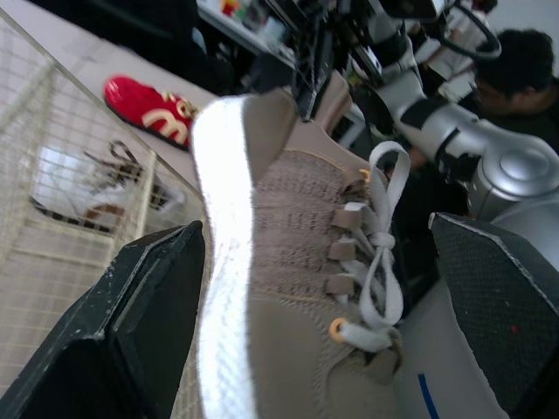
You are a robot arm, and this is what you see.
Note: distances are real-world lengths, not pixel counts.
Question: Let me check the distance from the spot at (313, 247) to the spot at (347, 228). Round it.
Answer: Approximately 1 inch.

Question: Verify: the spot at (286, 287) has smaller depth from the camera than the spot at (381, 130).
Answer: Yes.

Question: Next: the spot at (519, 183) or the spot at (347, 228), which is closer to the camera?
Answer: The spot at (347, 228).

Question: What's the camera depth reading for the spot at (335, 208)? Round it.
Answer: Approximately 7 inches.

